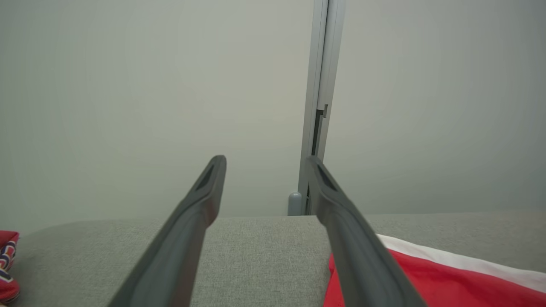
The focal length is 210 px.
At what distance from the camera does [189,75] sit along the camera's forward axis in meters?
0.486

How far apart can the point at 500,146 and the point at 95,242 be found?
0.976 metres

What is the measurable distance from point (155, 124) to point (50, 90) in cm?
25.8

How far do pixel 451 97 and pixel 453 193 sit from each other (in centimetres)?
31.3

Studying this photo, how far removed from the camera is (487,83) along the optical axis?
52.1cm

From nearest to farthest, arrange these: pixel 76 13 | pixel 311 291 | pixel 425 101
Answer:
pixel 311 291, pixel 76 13, pixel 425 101

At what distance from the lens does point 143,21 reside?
0.441 metres

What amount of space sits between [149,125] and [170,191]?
0.193m

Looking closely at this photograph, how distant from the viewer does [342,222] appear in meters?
0.070

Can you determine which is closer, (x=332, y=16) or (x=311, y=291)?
(x=311, y=291)

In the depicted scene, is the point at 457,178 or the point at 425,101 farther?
the point at 457,178

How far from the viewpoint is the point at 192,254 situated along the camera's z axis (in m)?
0.067

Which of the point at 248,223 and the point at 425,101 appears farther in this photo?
the point at 425,101

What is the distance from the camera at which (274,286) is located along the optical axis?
0.725 feet

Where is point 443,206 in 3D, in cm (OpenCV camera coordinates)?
(54.9, 18.6, 65.3)

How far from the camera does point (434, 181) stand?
24.39 inches

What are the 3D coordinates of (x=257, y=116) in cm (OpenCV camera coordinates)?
(-3.7, -8.1, 52.8)

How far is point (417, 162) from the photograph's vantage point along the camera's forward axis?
0.595 m

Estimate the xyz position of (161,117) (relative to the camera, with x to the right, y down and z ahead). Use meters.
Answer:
(-0.276, -0.077, 0.517)

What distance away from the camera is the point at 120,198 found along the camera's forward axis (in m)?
0.592

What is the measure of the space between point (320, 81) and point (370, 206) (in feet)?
1.358

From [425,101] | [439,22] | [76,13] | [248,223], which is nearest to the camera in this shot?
[248,223]

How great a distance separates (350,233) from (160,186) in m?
0.625
